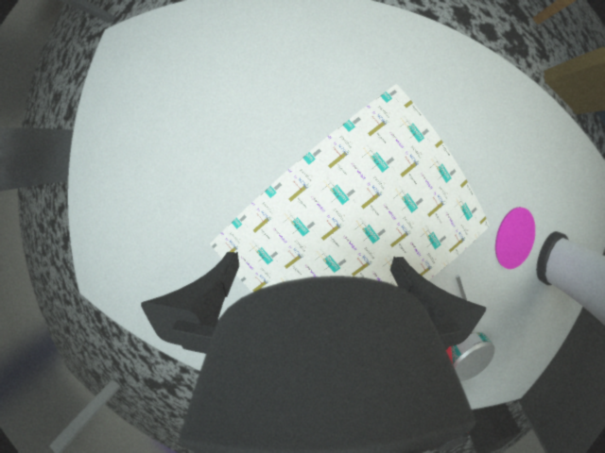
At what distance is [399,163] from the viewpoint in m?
0.223

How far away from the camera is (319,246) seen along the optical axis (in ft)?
0.834

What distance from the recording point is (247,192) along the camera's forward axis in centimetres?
25.1

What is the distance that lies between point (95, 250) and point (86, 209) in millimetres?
83

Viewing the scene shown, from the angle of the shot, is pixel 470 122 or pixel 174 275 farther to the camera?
pixel 174 275

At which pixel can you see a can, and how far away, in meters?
[472, 356], 0.226 meters

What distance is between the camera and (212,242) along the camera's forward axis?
27.0 centimetres

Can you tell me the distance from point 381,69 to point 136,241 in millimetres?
415

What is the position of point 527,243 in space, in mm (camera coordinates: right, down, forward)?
(328, 24, 211)

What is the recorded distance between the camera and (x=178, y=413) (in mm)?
1465

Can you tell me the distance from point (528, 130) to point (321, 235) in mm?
338

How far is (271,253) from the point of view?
263mm

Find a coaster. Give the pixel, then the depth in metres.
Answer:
(515, 238), 0.214 metres

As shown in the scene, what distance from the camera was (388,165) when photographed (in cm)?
22.5

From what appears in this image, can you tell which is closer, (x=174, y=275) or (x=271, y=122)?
(x=271, y=122)

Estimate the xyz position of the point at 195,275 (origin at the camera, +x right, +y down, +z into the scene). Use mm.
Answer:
(-149, 68, 286)

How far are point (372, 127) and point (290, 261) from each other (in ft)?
0.584

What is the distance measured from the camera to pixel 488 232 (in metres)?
0.223
